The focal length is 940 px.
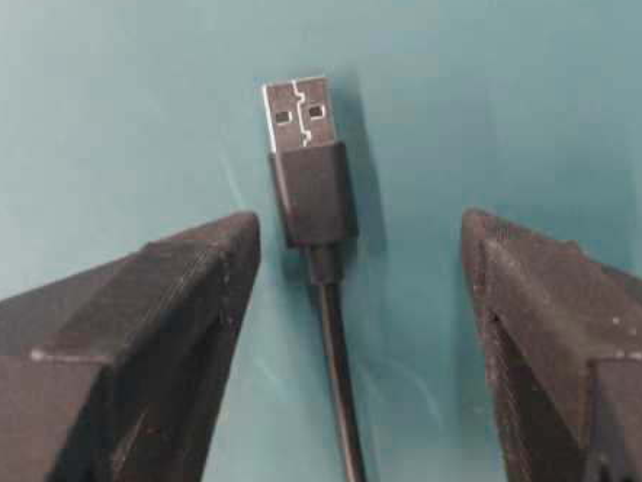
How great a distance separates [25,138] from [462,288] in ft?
0.268

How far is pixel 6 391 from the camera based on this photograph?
0.083m

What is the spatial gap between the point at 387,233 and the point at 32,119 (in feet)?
0.215

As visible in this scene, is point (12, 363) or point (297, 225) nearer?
point (12, 363)

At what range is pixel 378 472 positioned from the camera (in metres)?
0.169

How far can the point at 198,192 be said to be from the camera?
16.8 centimetres

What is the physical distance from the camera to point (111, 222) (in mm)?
168

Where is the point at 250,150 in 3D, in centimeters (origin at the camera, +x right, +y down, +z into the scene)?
(-1.2, -1.6, 16.8)

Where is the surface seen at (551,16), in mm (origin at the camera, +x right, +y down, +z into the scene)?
(42, -41, 169)

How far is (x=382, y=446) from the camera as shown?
0.169 meters

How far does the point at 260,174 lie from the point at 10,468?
0.327ft

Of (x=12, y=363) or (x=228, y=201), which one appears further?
(x=228, y=201)

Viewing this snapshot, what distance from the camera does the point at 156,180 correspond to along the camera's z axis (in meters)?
0.168

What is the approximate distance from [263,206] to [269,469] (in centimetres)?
4.7

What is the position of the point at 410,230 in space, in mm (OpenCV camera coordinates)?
(16, -2, 168)

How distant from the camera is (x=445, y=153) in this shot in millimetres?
168

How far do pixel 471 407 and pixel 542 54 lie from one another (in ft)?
0.213

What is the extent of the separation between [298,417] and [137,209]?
0.153ft

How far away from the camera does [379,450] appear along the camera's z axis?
169 millimetres

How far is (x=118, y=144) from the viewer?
6.62 inches
